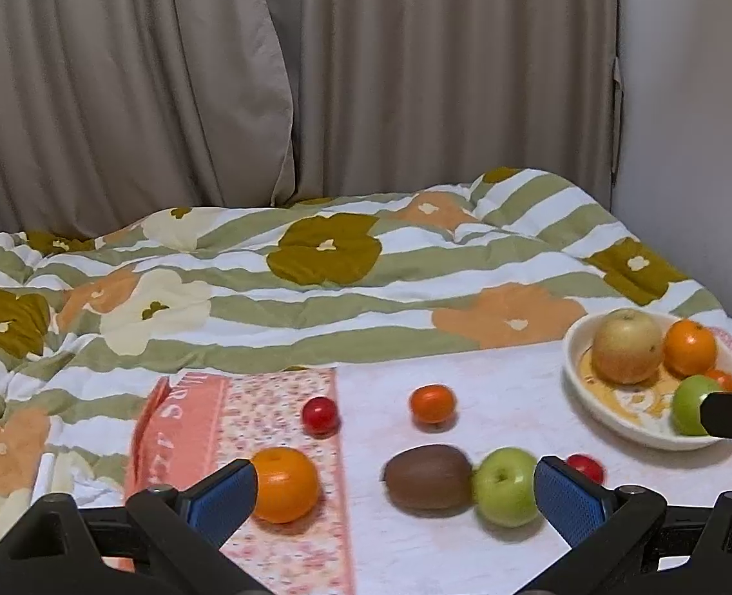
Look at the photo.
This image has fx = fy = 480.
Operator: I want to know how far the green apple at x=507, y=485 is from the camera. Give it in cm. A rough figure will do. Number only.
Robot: 28
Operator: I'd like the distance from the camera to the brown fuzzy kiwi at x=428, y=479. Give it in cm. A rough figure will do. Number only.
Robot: 31
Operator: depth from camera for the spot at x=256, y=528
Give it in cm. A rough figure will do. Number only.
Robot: 31
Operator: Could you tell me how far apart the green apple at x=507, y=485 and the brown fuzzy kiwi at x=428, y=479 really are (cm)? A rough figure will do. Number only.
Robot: 6
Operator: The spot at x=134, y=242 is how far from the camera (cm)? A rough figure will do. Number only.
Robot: 130
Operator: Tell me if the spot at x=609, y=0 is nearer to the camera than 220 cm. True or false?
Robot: true
